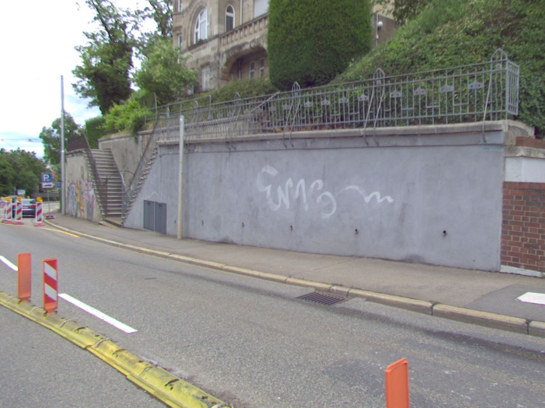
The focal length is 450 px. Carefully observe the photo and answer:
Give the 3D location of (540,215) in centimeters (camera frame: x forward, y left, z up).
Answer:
(641, -410, -19)

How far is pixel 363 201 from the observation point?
8989mm

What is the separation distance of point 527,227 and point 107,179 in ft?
77.2

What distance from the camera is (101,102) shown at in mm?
41205

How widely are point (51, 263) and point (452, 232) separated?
8994 millimetres

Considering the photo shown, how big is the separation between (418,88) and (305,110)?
347 centimetres

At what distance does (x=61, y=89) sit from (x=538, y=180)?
34910 mm

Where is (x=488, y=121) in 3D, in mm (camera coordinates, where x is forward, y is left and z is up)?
(6797, -3475, 1290)

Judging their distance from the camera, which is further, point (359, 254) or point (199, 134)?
point (199, 134)

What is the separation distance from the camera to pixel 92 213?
25389 millimetres

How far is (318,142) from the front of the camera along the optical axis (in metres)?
9.74

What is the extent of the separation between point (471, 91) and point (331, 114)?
3.13 m

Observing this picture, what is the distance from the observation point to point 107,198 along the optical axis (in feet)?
81.5

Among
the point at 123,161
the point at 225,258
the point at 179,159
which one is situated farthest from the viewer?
the point at 123,161

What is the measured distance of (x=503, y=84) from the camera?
24.0 ft

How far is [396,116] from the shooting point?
8.64 metres

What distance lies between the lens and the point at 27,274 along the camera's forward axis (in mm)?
9449

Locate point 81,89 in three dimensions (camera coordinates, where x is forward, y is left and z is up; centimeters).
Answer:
(4364, 1760, 1037)

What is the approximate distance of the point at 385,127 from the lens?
8318 millimetres

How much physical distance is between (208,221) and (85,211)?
53.7ft

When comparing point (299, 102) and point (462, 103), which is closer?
point (462, 103)

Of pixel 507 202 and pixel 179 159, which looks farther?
pixel 179 159

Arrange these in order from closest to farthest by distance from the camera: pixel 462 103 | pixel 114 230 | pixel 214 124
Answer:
pixel 462 103
pixel 214 124
pixel 114 230
